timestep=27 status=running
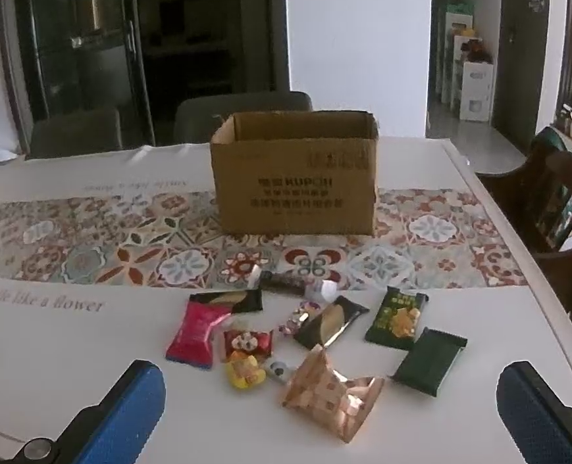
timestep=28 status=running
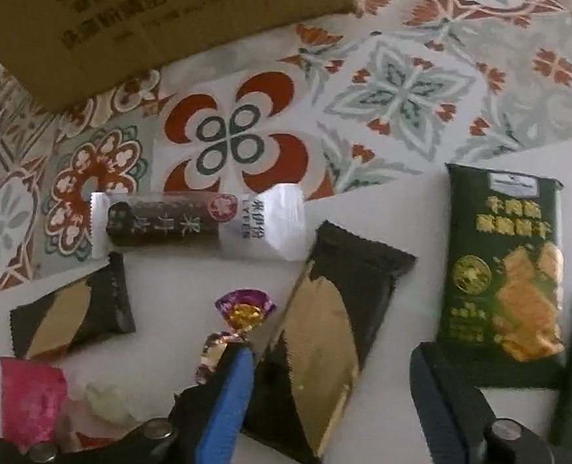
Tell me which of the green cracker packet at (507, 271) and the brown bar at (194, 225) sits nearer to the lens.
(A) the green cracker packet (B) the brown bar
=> A
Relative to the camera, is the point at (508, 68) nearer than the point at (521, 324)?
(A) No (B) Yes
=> A
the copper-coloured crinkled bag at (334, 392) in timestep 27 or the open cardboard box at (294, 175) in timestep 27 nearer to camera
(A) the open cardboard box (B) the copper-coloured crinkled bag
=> B
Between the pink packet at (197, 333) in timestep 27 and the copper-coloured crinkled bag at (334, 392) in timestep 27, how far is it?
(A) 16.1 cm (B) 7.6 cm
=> A
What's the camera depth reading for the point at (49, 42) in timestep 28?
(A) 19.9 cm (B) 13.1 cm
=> A
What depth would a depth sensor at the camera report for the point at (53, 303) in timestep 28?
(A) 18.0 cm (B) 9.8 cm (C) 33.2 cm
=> A
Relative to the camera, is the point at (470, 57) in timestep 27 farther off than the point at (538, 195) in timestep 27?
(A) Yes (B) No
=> A
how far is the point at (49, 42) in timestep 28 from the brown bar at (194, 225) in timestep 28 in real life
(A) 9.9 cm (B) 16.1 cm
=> B
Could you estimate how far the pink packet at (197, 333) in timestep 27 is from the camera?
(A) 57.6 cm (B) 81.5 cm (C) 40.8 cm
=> C
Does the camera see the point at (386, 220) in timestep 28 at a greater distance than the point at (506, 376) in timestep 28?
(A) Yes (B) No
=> A
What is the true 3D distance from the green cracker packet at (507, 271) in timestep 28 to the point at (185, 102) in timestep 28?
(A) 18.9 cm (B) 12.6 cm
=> A
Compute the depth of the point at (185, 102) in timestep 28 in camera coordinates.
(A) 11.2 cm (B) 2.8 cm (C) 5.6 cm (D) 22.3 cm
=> D
